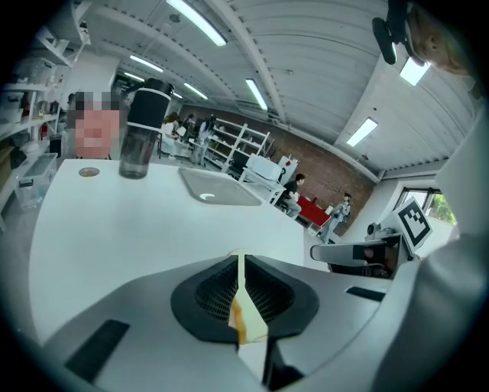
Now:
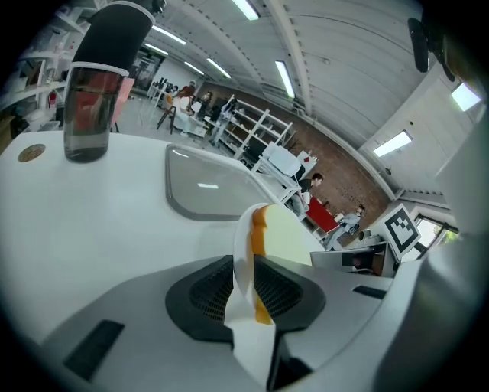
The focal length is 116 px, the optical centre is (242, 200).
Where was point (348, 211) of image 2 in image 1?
[336, 202]
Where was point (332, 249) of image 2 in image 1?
[331, 241]
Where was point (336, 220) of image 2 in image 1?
[327, 212]
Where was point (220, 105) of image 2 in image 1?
[199, 125]
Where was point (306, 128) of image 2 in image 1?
[282, 134]
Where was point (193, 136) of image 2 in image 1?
[180, 158]
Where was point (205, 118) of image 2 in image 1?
[190, 140]
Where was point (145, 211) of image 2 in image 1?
[184, 199]
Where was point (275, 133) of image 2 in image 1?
[255, 144]
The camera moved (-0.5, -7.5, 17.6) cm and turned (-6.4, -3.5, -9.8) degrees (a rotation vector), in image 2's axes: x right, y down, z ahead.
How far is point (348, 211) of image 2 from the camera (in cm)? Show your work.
Same point in image 1: (336, 202)
Lens distortion: too large to triangulate
Estimated depth ≈ 309.9 cm
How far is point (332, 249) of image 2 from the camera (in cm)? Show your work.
Same point in image 1: (331, 241)
Lens distortion: too large to triangulate
Estimated depth ≈ 337.0 cm
